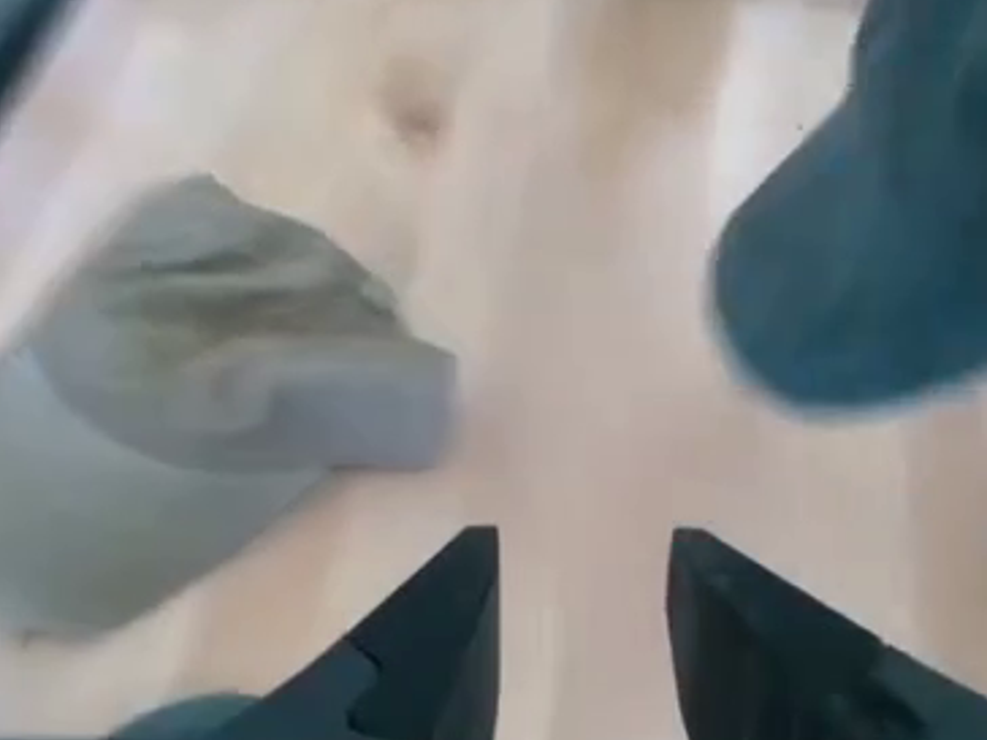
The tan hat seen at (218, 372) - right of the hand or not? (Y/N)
N
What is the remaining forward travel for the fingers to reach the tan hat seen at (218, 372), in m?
0.229 meters
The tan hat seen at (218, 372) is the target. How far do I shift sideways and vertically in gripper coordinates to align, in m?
left 0.118 meters; down 0.038 meters
